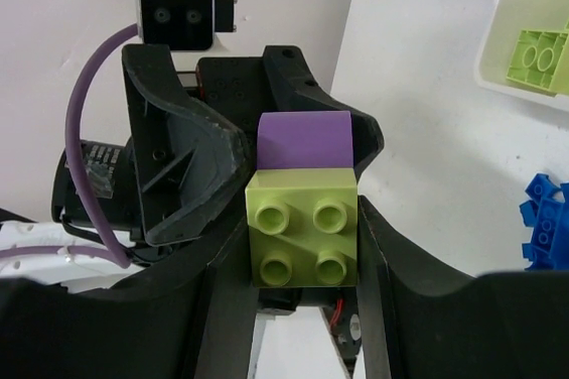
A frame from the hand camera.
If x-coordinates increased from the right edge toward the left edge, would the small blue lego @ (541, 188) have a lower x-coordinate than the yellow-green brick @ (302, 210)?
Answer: Yes
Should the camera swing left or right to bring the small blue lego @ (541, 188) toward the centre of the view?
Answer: Right
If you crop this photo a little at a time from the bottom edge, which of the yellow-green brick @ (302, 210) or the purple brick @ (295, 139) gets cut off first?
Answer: The yellow-green brick
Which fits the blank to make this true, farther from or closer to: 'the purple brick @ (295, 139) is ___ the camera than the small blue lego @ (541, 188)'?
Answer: Closer to
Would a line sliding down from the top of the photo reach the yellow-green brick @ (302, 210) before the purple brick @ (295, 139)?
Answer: No
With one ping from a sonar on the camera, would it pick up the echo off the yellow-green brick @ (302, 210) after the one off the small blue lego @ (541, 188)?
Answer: No
